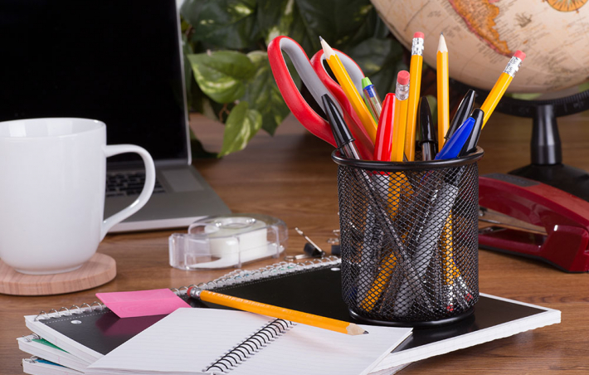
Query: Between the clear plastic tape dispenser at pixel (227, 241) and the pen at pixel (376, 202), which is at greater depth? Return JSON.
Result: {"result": "clear plastic tape dispenser"}
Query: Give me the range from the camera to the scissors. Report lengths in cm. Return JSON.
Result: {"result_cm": 63.0}
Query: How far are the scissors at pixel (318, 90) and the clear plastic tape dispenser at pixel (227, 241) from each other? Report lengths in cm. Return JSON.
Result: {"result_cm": 18.9}
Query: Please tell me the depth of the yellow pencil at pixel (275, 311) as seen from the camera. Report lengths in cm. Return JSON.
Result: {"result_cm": 59.6}
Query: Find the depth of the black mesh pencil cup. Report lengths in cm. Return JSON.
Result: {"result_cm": 59.6}
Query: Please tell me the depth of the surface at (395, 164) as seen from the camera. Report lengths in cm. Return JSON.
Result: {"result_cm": 58.5}
